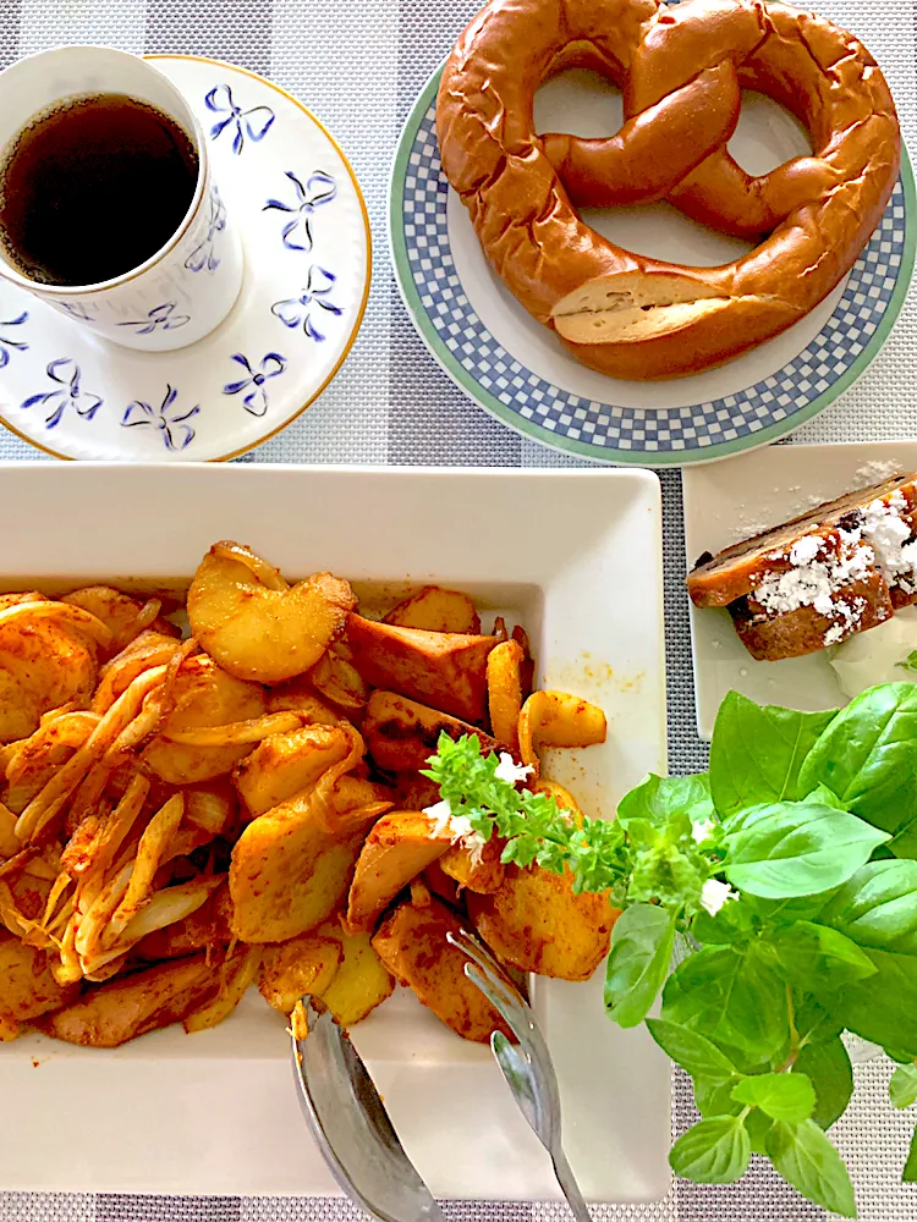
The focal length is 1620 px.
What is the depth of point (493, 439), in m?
0.759
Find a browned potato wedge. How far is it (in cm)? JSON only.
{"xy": [135, 1003], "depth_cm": 65.4}
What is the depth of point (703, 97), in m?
0.728
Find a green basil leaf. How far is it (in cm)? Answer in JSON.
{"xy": [797, 849], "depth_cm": 50.6}
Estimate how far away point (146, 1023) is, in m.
0.656
